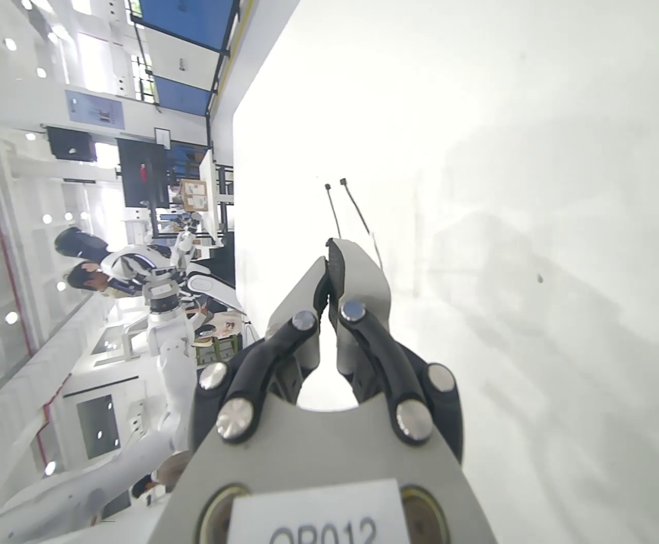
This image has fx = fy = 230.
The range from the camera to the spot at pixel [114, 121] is 329.4 centimetres.
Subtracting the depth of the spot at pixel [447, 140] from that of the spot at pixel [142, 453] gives 44.2 centimetres.
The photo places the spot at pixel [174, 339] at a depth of 62.8 centimetres.
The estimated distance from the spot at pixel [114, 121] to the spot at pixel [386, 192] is 494.4 centimetres.
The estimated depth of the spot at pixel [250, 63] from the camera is 225.2 centimetres.
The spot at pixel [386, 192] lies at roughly 18.7 centimetres from the camera.
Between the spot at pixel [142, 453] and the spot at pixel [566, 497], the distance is 87.5 centimetres.
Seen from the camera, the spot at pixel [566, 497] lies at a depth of 10.1 centimetres.
